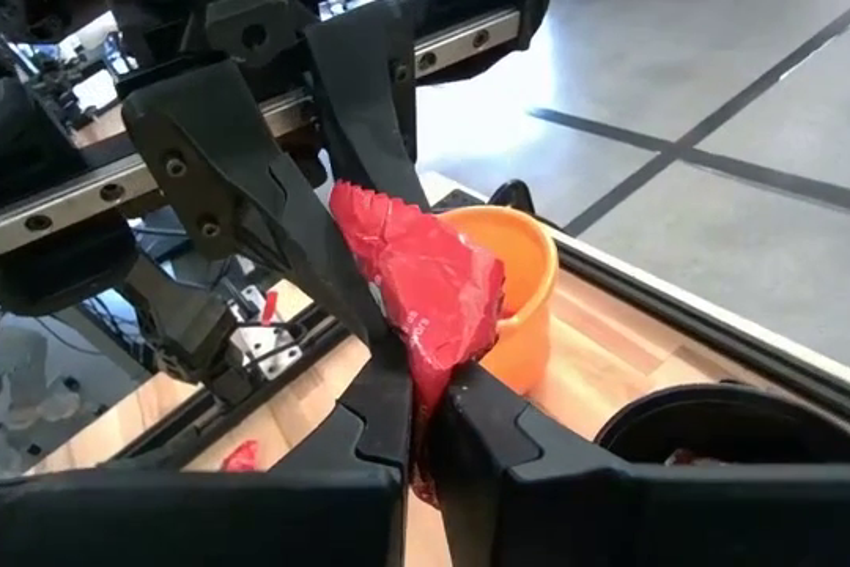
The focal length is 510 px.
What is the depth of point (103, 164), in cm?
13.8
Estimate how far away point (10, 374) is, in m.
1.778
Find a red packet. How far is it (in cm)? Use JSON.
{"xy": [435, 276], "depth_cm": 9.6}
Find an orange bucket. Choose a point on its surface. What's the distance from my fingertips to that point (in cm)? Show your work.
Where the fingertips would meet: pixel (428, 367), depth ≈ 10.9 cm
Orange bucket: pixel (501, 229), depth ≈ 46.4 cm
Forward = object depth − fingertip depth = 46.4 − 10.9 = 35.5 cm
Right of the fingertips ≈ 10.0 cm
Down from the fingertips ≈ -6.4 cm
Straight-line distance = √(forward² + right² + down²) = √(35.5² + 10.0² + (-6.4)²) = 37.4 cm
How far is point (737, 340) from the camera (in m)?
0.415
